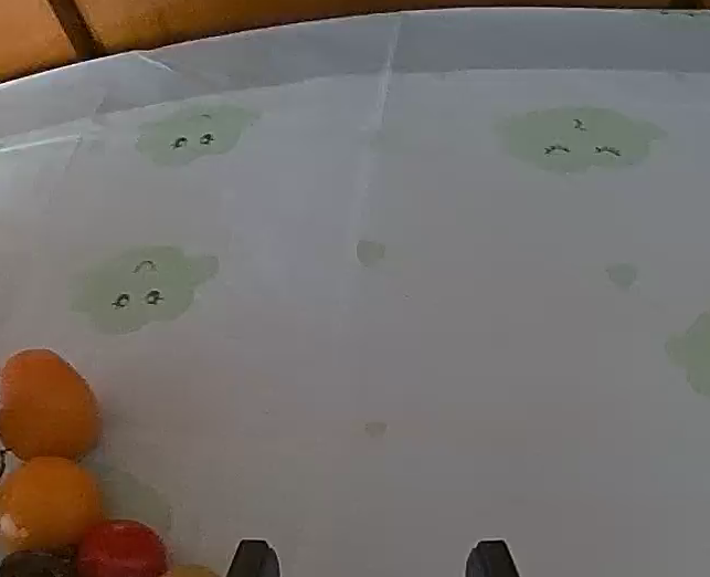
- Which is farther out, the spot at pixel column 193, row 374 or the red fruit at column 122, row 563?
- The spot at pixel column 193, row 374
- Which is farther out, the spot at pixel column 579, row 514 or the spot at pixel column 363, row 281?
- The spot at pixel column 363, row 281
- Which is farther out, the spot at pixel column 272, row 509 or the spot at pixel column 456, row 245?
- The spot at pixel column 456, row 245
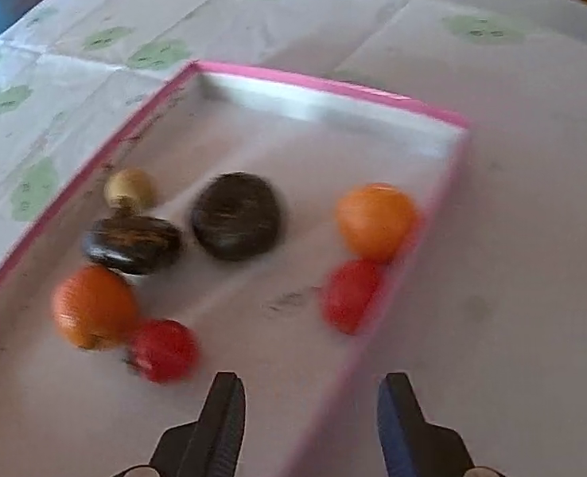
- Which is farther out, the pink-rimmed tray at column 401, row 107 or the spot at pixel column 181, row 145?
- The spot at pixel column 181, row 145
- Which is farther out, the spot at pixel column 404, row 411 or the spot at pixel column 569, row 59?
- The spot at pixel column 569, row 59
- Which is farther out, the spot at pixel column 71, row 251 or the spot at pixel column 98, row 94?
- The spot at pixel column 98, row 94
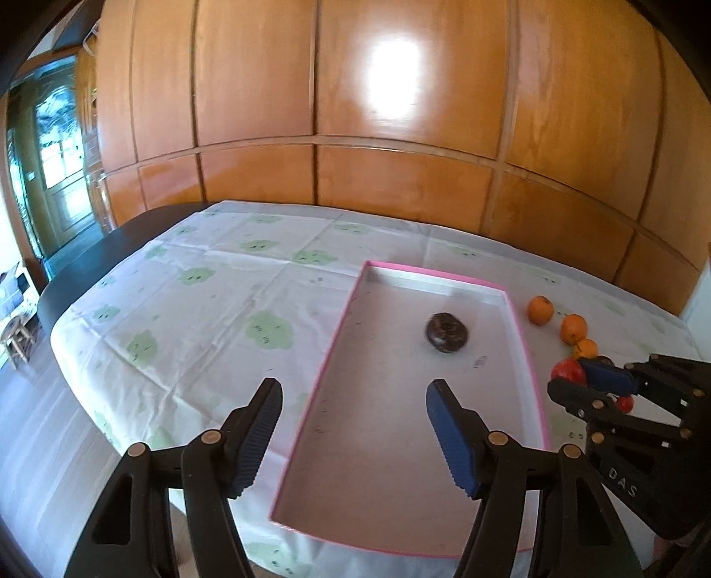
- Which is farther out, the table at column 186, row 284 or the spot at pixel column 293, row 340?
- The table at column 186, row 284
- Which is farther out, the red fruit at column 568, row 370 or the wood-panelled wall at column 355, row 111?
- The wood-panelled wall
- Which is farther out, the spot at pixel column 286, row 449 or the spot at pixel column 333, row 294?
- The spot at pixel column 333, row 294
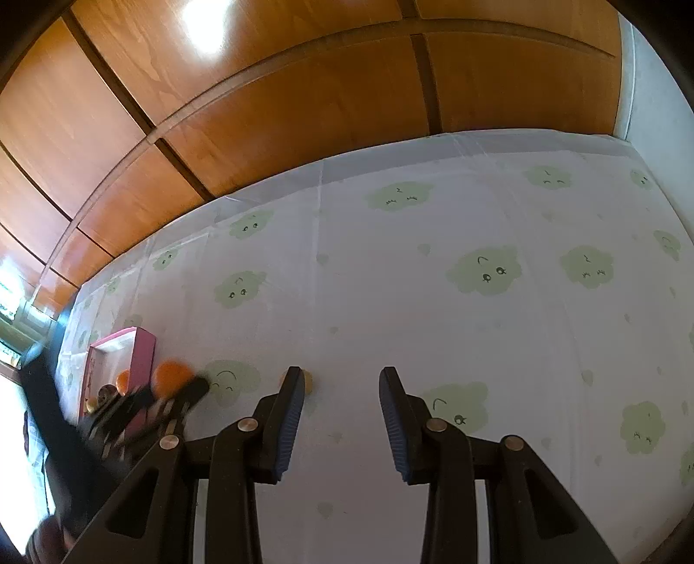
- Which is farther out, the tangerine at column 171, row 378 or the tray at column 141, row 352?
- The tray
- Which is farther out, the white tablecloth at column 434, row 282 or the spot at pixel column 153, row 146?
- The spot at pixel column 153, row 146
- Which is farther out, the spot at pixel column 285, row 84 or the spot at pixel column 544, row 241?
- The spot at pixel column 285, row 84
